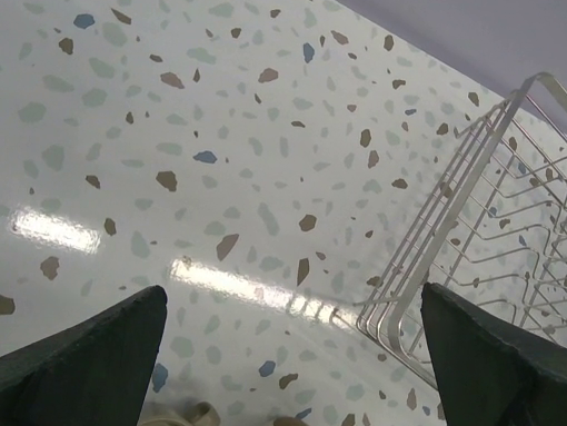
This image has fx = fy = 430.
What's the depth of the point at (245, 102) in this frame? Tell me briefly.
15.9 in from the camera.

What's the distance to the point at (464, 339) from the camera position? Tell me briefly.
4.1 in or so.

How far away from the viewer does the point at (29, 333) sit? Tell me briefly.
12.7 in from the camera.

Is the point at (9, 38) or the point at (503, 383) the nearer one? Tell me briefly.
the point at (503, 383)

